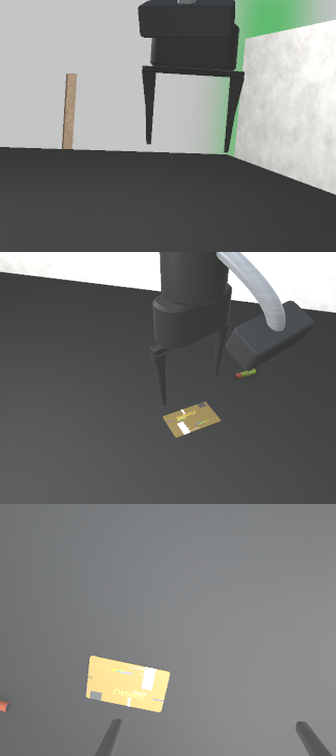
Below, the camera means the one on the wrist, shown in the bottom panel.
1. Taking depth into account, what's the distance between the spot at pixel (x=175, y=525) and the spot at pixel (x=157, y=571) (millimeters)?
About 42 millimetres.
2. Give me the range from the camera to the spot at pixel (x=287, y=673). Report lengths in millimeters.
It's about 286 millimetres away.
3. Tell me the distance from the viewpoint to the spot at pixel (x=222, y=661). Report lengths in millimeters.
Around 286 millimetres.
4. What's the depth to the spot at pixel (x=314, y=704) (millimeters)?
297 millimetres from the camera.
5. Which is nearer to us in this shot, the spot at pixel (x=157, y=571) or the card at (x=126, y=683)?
Going with the spot at pixel (x=157, y=571).
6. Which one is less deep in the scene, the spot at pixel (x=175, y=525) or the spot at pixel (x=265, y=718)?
The spot at pixel (x=175, y=525), I think.
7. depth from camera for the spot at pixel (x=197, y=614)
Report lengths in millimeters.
The depth is 269 millimetres.
